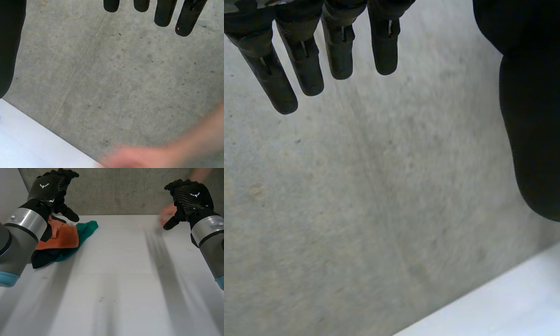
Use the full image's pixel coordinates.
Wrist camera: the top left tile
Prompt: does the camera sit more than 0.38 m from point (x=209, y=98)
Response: yep

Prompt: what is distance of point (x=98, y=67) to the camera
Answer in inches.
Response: 26.2 in

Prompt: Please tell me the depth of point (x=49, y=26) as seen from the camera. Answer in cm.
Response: 70.5 cm

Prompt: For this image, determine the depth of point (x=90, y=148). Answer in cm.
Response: 66.3 cm

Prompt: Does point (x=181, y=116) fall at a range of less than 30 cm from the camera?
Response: nope

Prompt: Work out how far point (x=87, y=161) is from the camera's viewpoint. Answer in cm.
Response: 62.1 cm

